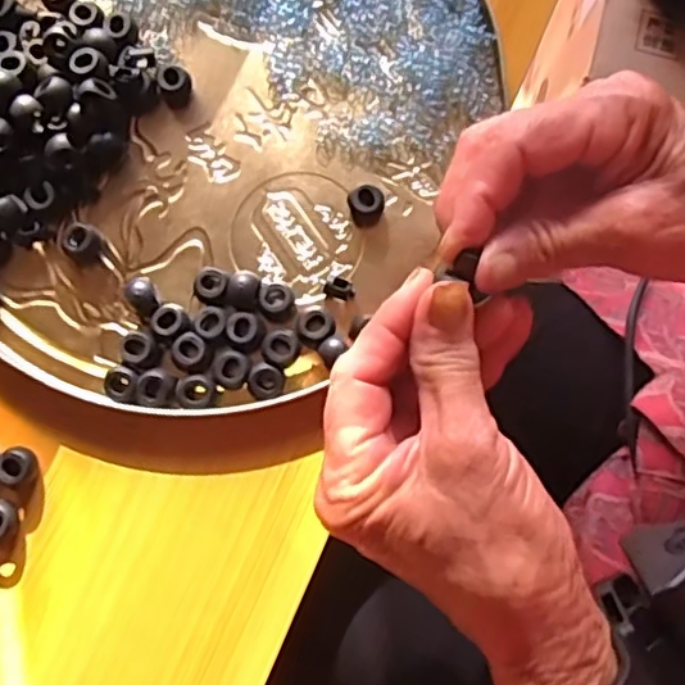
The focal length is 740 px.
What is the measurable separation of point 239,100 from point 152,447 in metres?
0.172

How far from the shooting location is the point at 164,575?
1.101 feet

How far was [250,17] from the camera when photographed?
36.3 centimetres

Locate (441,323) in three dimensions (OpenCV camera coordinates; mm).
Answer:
(34, -7, 259)

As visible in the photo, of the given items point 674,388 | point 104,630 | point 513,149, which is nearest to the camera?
point 513,149

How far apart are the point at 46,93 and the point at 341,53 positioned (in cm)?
14.4

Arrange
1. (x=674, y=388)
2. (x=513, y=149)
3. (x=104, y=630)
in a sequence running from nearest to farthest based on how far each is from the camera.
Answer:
(x=513, y=149)
(x=104, y=630)
(x=674, y=388)

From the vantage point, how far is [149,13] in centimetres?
36.2

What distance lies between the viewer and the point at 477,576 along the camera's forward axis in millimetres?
238

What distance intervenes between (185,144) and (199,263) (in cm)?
6.1

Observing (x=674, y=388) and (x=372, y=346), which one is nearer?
(x=372, y=346)

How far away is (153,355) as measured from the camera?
33.8 cm

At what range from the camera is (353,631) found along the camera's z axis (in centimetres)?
36.4

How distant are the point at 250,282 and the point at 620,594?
0.195 meters

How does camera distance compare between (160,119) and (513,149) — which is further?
(160,119)

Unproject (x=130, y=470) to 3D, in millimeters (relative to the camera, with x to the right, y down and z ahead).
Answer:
(-96, 57, 343)

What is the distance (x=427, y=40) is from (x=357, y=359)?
0.188 metres

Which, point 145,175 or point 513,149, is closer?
point 513,149

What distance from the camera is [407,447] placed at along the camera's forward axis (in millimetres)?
260

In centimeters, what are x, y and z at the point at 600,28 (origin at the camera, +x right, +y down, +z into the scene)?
(21.4, -26.0, 59.7)

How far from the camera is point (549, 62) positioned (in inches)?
30.94

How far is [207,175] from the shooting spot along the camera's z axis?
35.7 centimetres

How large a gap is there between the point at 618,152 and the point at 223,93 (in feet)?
0.660
